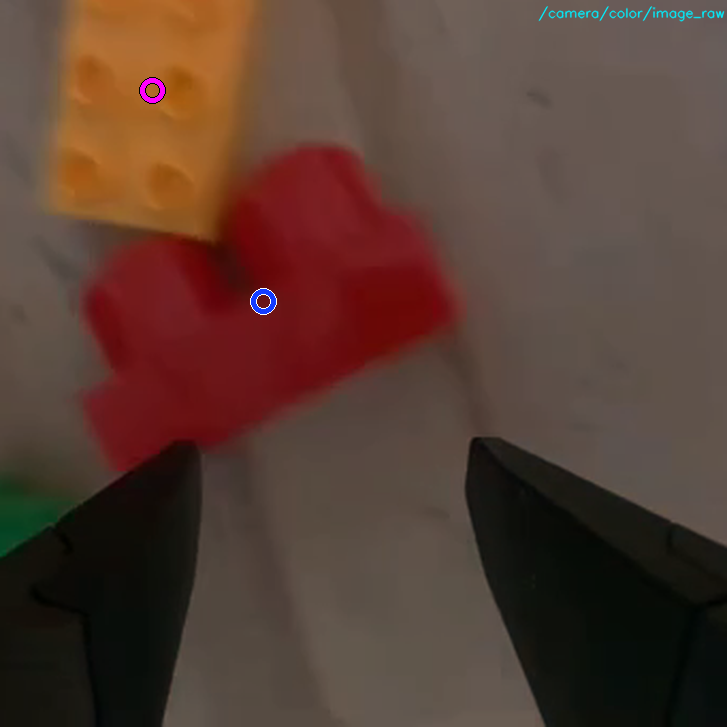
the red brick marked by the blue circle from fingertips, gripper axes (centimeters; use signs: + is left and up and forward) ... [1.1, 2.2, 1.7]
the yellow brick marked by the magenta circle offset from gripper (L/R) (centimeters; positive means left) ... 3.0
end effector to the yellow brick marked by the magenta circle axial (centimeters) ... 2.9
